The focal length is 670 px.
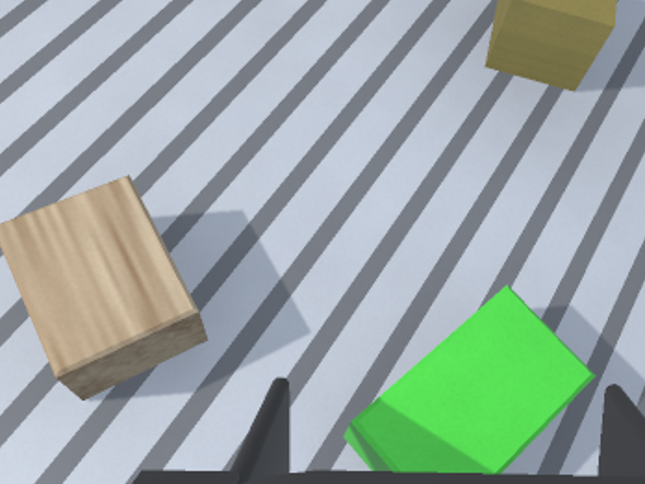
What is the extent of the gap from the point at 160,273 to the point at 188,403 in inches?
1.29

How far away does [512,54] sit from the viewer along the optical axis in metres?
0.203

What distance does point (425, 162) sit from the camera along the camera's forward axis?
0.636ft

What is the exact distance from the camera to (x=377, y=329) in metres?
0.171

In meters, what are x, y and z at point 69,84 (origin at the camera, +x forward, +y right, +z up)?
(0.198, -0.070, 0.044)

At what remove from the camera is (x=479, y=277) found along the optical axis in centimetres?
17.9

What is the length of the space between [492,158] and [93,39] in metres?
0.122

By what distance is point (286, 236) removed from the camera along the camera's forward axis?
0.181 m

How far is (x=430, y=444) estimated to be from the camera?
0.139 metres

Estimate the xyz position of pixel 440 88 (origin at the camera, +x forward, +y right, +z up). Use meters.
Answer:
(0.206, 0.037, 0.048)

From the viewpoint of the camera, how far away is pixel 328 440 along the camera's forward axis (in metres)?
0.158

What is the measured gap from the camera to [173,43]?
0.679ft
